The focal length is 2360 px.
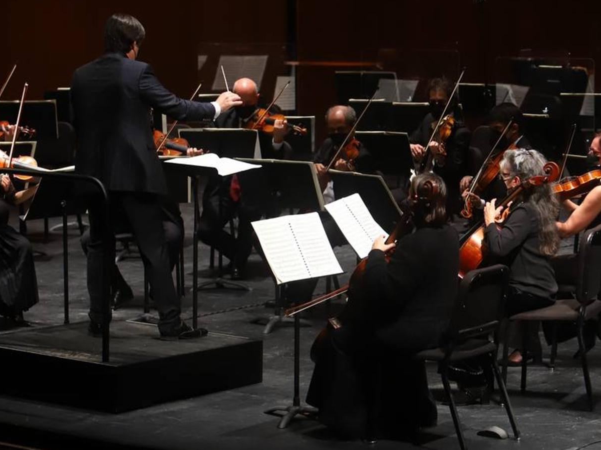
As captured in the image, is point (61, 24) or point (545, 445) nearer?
point (545, 445)

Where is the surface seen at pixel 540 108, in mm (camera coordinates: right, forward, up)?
(1957, 19265, 953)

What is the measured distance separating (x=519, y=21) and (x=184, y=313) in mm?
11277

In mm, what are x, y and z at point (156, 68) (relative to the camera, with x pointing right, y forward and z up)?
(-1470, 24047, 1597)

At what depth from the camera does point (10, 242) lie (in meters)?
12.2

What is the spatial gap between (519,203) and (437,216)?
1725 millimetres

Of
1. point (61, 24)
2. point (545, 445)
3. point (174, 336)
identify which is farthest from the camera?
point (61, 24)

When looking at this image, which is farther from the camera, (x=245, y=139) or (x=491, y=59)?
(x=491, y=59)

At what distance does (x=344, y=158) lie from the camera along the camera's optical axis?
14078 mm

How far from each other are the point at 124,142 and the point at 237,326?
294 cm

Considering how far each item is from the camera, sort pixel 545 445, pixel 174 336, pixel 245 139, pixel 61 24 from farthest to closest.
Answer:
pixel 61 24, pixel 245 139, pixel 174 336, pixel 545 445

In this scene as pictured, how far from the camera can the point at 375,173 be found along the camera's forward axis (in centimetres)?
1433

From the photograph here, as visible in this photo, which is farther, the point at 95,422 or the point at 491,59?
the point at 491,59

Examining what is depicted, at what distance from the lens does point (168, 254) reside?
10.3 metres

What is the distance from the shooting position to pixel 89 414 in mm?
9453

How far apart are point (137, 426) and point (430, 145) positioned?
6.33 m

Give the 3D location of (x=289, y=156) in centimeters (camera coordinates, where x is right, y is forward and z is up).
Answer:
(-7, 1491, 43)

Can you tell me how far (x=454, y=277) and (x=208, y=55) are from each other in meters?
14.0

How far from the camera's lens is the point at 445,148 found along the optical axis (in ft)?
50.4

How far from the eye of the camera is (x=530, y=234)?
10.0 m

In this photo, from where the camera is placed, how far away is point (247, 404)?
9836 mm

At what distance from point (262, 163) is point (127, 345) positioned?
263 cm

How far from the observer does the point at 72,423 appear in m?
9.22
